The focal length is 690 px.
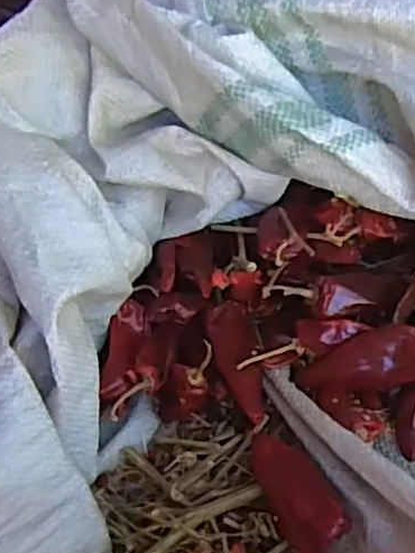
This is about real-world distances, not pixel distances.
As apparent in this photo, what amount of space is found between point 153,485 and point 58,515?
7.0 cm

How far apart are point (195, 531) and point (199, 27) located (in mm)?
291

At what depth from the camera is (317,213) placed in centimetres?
48.5

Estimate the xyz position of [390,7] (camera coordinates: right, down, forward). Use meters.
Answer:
(0.104, -0.150, 0.404)

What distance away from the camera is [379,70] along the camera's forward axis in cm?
42.5

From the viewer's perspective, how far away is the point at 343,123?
412mm

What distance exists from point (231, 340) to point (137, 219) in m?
0.10

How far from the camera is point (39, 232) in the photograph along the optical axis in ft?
1.23

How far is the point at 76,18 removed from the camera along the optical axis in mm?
421

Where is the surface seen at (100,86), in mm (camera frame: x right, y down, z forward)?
(-63, -110, 428)

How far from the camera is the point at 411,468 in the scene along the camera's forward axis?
390mm

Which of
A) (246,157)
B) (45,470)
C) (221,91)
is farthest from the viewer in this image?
(246,157)

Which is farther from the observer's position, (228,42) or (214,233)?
(214,233)

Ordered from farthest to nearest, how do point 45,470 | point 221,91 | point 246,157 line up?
1. point 246,157
2. point 221,91
3. point 45,470

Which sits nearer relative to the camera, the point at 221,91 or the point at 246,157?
the point at 221,91

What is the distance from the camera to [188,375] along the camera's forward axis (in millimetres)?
429

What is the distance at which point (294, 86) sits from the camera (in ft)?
1.43

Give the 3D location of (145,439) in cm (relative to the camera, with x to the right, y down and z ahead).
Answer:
(-4.1, 10.7, 44.4)

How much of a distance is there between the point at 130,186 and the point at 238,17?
0.12 metres

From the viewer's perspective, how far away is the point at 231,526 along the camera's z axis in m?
0.38

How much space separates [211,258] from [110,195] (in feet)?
0.27

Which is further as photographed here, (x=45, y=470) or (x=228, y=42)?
(x=228, y=42)

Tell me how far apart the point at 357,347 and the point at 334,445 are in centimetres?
8.3
